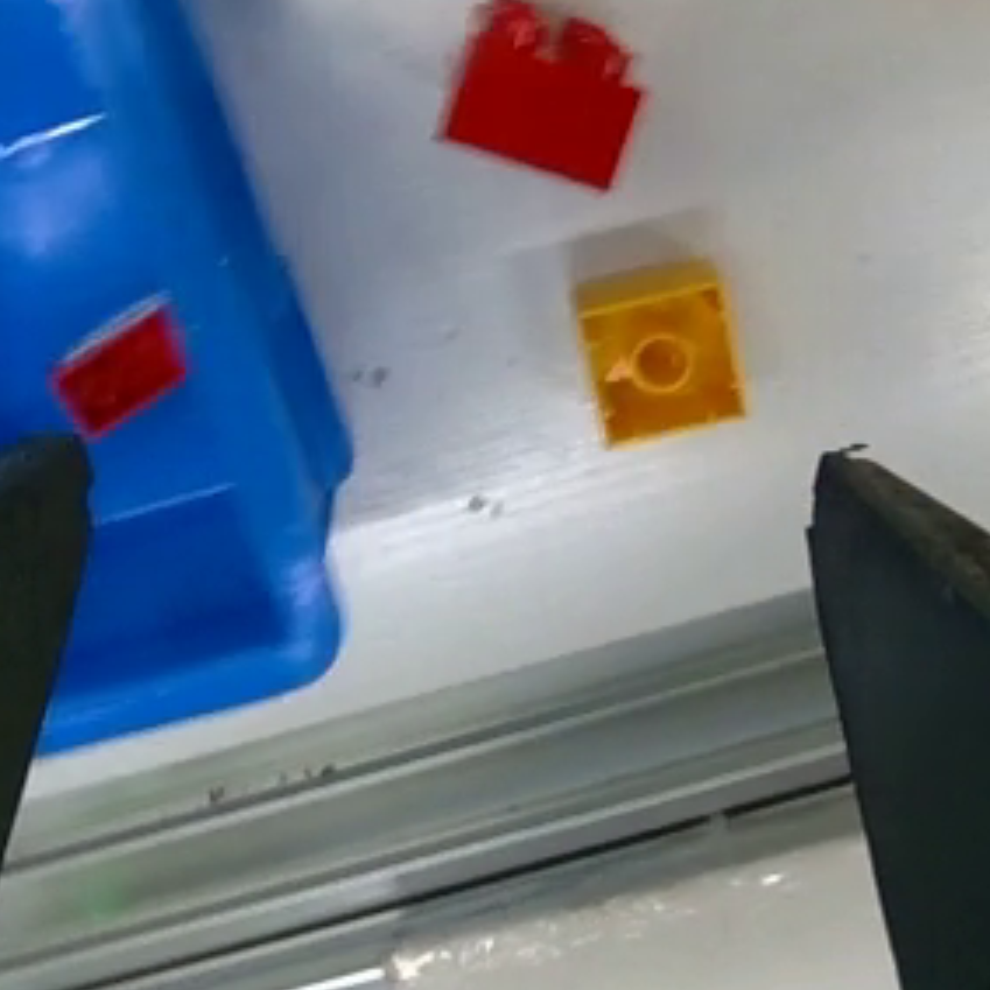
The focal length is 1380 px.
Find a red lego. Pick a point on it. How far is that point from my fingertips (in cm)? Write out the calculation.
Where the fingertips would meet: pixel (437, 478), depth ≈ 14.9 cm
Red lego: pixel (543, 99), depth ≈ 23.5 cm
Ahead = object depth − fingertip depth = 23.5 − 14.9 = 8.6 cm
Right of the fingertips ≈ 1.5 cm
Down from the fingertips ≈ -5.5 cm
Total distance = √(ahead² + right² + down²) = √(8.6² + 1.5² + (-5.5)²) = 10.3 cm
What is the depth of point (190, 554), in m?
0.284
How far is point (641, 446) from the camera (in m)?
0.319
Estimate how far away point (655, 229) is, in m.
0.304
